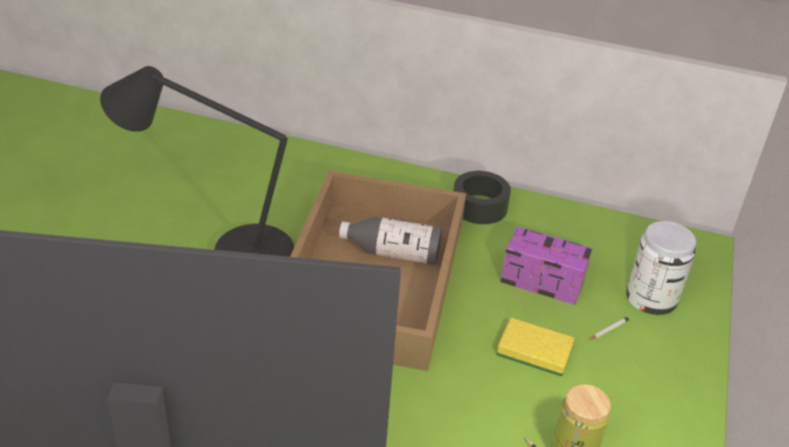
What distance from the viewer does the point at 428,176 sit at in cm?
188.7

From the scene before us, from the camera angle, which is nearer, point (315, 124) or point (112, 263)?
point (112, 263)

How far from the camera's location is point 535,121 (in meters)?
1.89

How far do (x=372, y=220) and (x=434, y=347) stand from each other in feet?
0.88

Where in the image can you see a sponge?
(535,346)

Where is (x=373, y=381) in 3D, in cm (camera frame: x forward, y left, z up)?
(102.9, 2.3, -17.3)

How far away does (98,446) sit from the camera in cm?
113.7

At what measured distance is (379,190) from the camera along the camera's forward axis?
68.60 inches

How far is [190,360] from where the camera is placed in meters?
1.03

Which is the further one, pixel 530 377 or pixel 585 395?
pixel 530 377

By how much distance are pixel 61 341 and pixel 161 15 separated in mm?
1159

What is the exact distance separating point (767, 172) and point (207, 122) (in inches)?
80.95

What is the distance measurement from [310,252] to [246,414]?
1.958 feet

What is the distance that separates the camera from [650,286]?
1568 millimetres

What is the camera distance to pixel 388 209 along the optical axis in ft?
5.79

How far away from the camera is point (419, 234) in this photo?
1.63 m

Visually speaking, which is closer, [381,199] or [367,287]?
[367,287]

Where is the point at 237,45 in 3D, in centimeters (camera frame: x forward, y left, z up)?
(200.5, 33.5, 38.1)

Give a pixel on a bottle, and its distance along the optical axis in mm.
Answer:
(394, 238), 1635 mm
